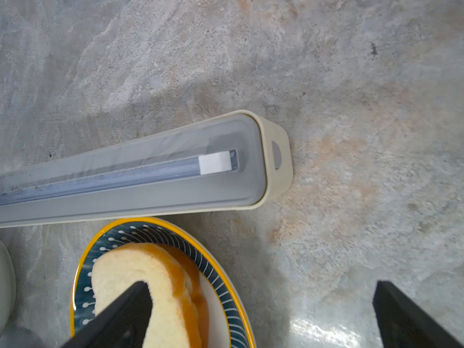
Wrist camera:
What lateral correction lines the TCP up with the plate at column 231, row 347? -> Roughly 1.2 inches to the left for the plate at column 231, row 347.
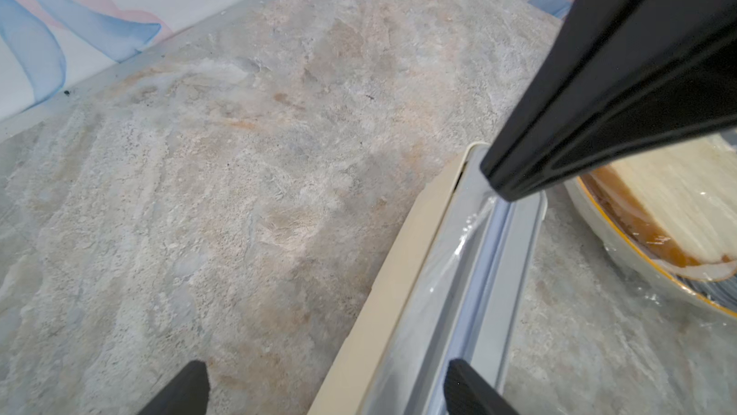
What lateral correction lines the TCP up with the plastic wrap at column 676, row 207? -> Roughly 9.3 inches to the right for the plastic wrap at column 676, row 207.
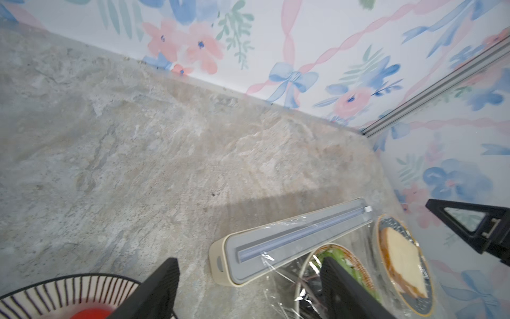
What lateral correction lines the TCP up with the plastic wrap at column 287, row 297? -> Roughly 2.2 inches to the right for the plastic wrap at column 287, row 297.
